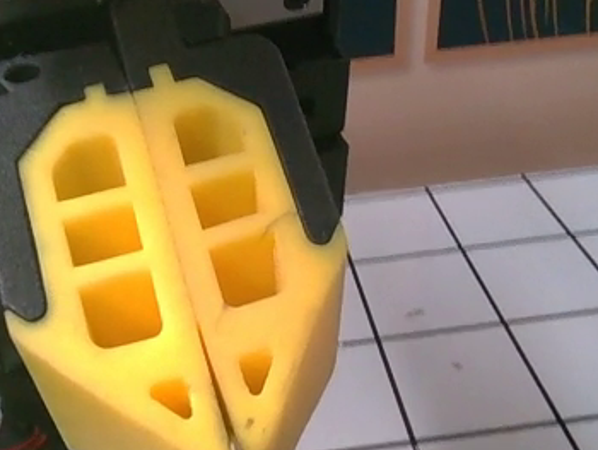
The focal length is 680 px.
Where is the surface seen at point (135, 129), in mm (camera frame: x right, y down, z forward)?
(-25, -15, 104)

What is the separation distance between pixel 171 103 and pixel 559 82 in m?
0.716

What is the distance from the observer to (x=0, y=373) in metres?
0.382

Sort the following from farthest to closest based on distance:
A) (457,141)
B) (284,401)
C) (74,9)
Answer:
(457,141) > (74,9) > (284,401)

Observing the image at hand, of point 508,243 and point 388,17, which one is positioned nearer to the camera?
point 508,243

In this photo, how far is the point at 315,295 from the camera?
0.096m

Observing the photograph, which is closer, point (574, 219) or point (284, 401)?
point (284, 401)

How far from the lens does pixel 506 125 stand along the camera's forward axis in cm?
76.3

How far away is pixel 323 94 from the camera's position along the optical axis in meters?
0.156

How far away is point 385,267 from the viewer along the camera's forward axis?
1.973 feet

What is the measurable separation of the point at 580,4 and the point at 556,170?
0.161m

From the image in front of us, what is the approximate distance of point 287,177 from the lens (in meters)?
0.104

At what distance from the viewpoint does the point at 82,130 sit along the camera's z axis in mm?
103

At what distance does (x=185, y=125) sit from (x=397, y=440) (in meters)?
0.382

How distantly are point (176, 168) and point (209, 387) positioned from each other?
0.034 m

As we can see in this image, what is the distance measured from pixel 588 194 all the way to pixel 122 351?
0.669 m

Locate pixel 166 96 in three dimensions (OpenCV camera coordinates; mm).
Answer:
(-21, -20, 108)

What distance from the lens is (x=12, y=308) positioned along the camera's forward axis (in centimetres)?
8.8

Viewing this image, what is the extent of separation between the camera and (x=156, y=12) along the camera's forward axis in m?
0.116

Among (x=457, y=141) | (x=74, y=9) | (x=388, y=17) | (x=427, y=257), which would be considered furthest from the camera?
(x=457, y=141)

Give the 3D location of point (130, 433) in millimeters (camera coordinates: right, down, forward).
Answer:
(-23, 28, 88)

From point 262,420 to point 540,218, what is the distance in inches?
24.08

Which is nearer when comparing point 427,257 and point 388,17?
point 427,257
